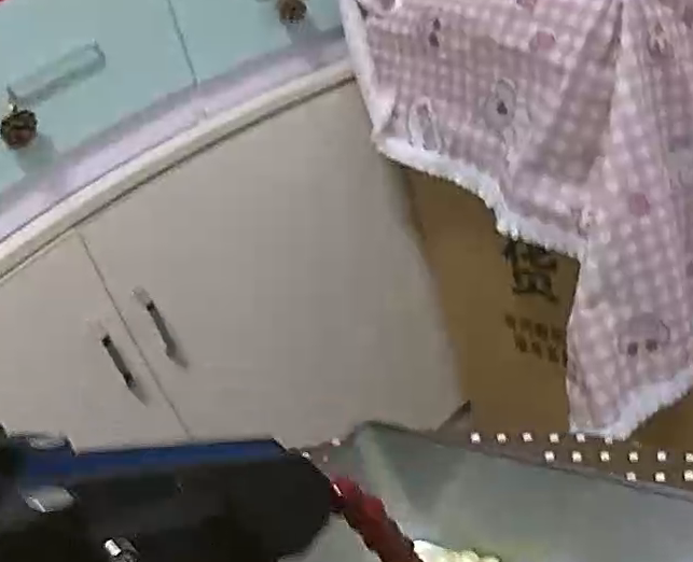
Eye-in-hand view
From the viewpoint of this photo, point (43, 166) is 830 mm away.
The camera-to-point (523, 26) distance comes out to 727 mm.
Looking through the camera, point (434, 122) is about 910 mm away.
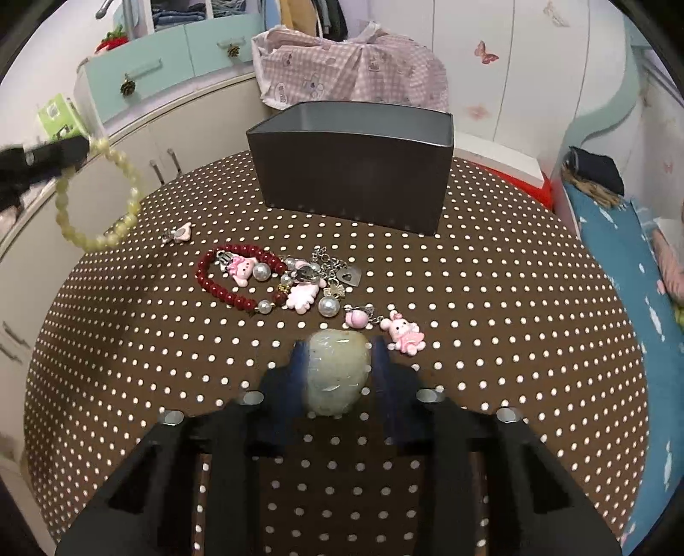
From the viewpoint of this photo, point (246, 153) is 298 mm away.
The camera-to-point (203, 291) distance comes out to 160 mm.
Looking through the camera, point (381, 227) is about 185 mm away.
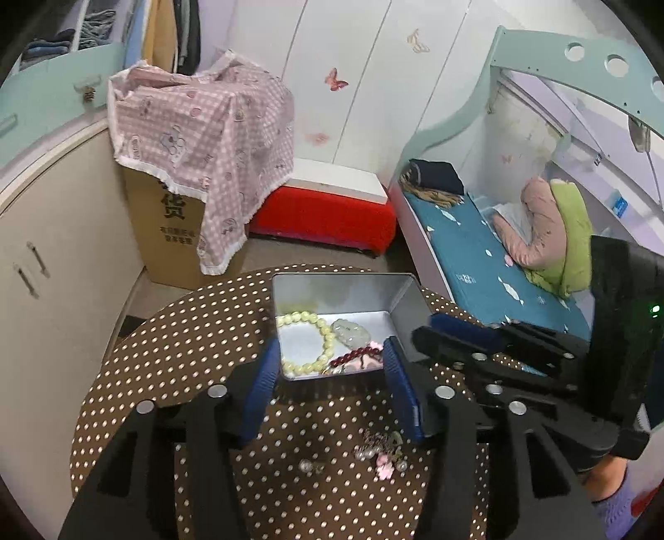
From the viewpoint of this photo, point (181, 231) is 831 mm away.
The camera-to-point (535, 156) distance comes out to 1277 mm.
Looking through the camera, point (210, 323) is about 236 mm away.
